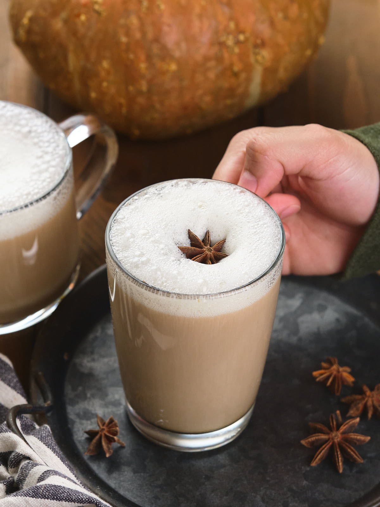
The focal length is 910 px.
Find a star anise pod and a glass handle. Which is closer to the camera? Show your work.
Star anise pod: at (336, 440), depth: about 38.0 cm
Glass handle: at (94, 157), depth: about 49.9 cm
Compare the depths: 38.0 < 49.9
Closer to the camera: star anise pod
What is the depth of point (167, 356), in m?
0.364
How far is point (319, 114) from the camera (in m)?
0.579
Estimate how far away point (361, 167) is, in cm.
42.9
